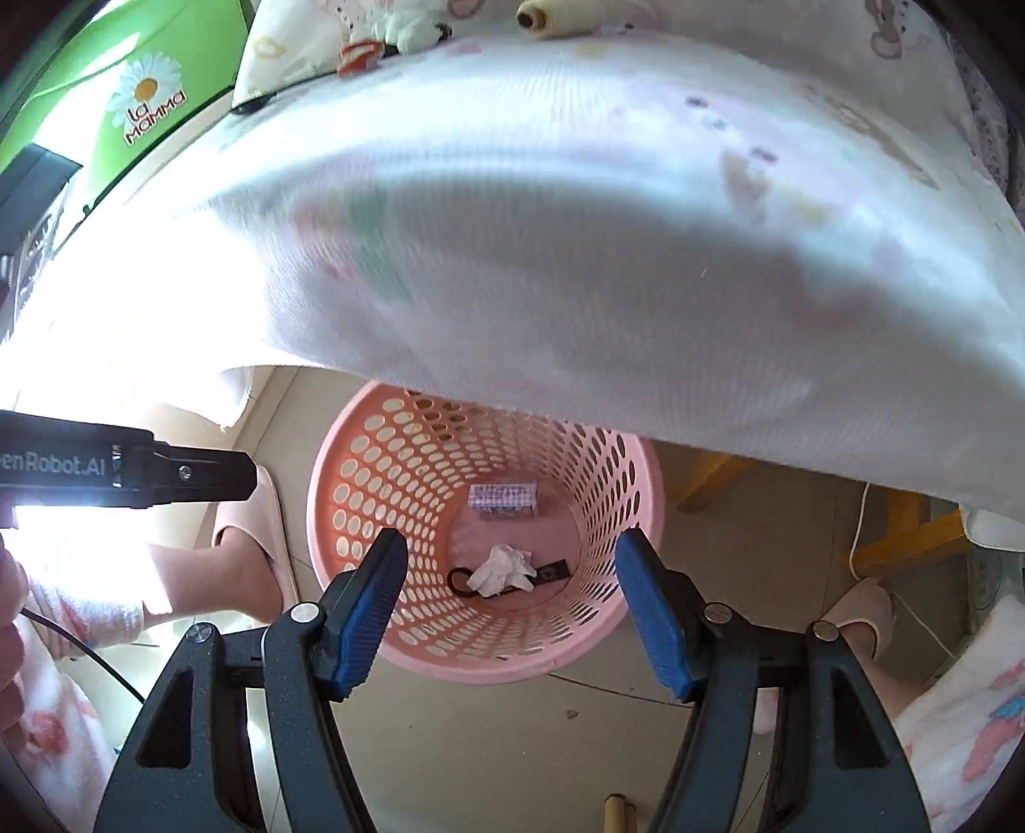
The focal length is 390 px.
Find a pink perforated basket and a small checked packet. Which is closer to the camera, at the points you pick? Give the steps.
Pink perforated basket: pixel (359, 513), depth ≈ 30.3 cm
Small checked packet: pixel (503, 498), depth ≈ 42.4 cm
Depths: 30.3 < 42.4
Answer: pink perforated basket
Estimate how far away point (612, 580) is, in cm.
25.0
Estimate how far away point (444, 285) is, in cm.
6.0
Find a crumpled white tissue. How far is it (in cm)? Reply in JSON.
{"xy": [503, 571], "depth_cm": 41.3}
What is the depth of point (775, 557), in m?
0.381
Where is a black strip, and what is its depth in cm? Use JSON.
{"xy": [555, 569], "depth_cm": 41.6}
